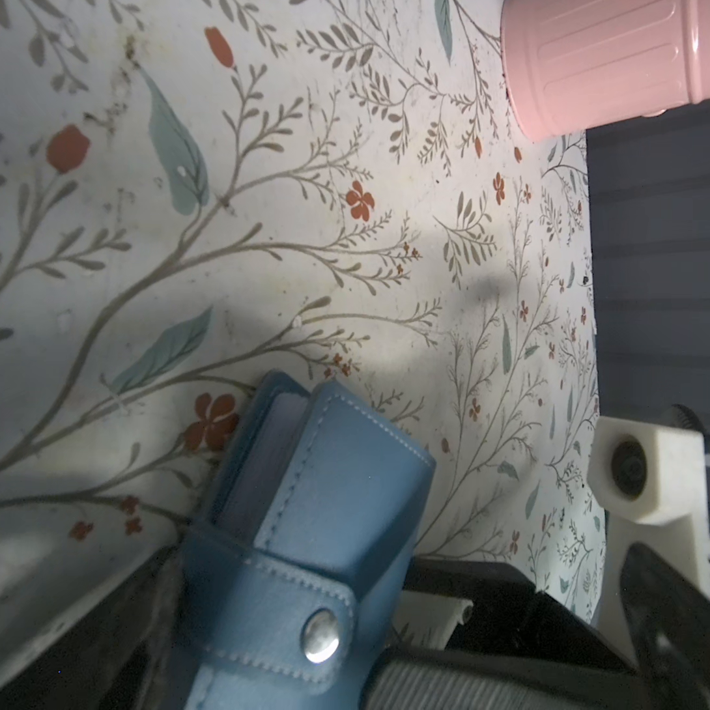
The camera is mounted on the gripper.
Quick one: fingertip distance to the pink pencil cup at (619, 30)? Report lengths in cm. Tell me briefly. Answer: 26.5 cm in a straight line.
